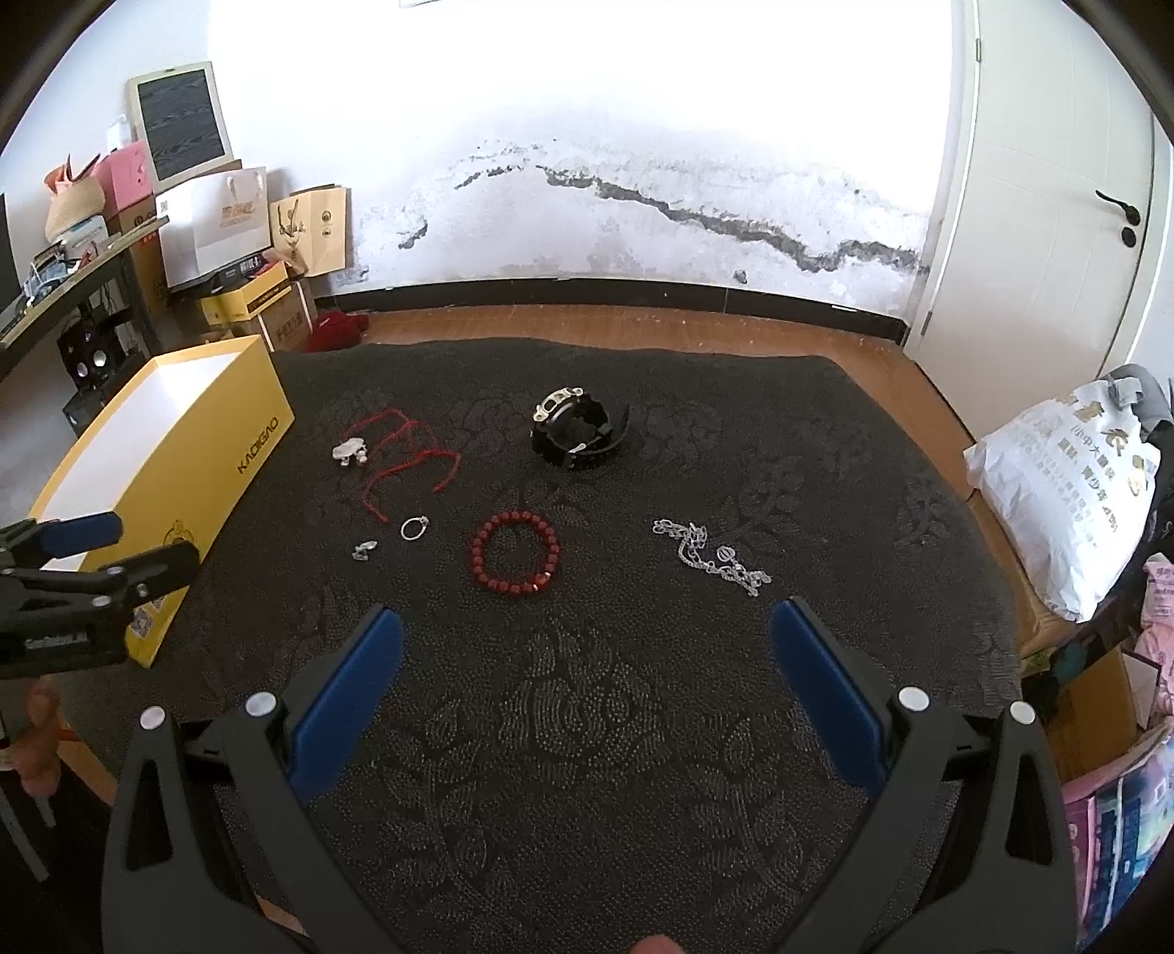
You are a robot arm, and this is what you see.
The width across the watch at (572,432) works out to 7 cm.
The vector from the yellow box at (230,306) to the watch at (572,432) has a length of 143 cm.
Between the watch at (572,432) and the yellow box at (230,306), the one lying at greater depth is the yellow box.
